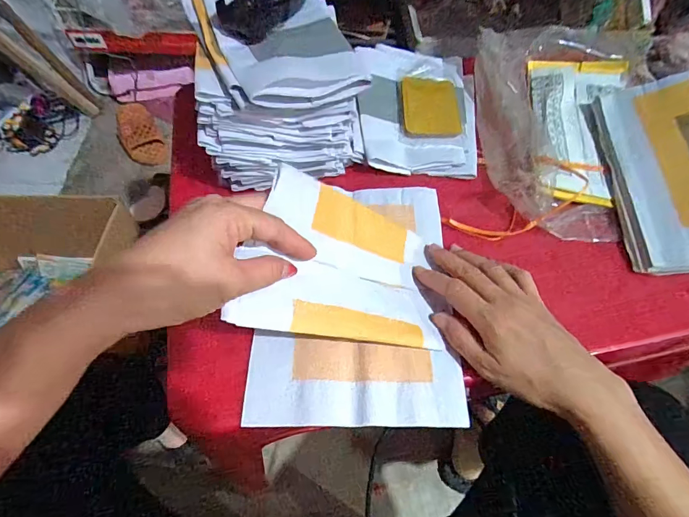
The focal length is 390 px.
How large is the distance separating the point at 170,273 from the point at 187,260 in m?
0.011

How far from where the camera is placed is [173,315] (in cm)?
21.3

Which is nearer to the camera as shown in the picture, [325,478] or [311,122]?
[311,122]

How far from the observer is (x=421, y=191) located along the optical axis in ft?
1.390

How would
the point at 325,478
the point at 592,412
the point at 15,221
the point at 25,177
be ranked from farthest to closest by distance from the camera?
the point at 25,177 → the point at 15,221 → the point at 325,478 → the point at 592,412

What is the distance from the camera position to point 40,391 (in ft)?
0.644

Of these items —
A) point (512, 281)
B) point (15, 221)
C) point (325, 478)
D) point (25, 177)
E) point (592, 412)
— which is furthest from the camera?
point (25, 177)

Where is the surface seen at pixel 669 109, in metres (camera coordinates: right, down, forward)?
(0.370, -0.170, 0.443)

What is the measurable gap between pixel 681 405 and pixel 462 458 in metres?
0.558

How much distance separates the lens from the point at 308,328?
0.283 m

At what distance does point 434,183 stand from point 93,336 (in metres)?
0.361

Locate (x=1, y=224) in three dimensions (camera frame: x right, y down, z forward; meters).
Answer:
(-0.749, -0.073, 0.851)

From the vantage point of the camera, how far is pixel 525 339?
29.8 centimetres

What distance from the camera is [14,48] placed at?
42.90 inches

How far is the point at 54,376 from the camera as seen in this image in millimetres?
196

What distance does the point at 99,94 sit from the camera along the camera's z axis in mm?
1230

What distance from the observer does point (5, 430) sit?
7.48 inches

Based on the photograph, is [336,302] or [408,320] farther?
[408,320]

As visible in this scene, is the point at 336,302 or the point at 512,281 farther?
the point at 512,281

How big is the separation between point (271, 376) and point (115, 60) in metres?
1.322

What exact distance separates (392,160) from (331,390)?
0.841 ft

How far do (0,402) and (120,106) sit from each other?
1.308m

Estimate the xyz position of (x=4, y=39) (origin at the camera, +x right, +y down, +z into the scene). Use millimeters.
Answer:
(-932, -598, 1066)
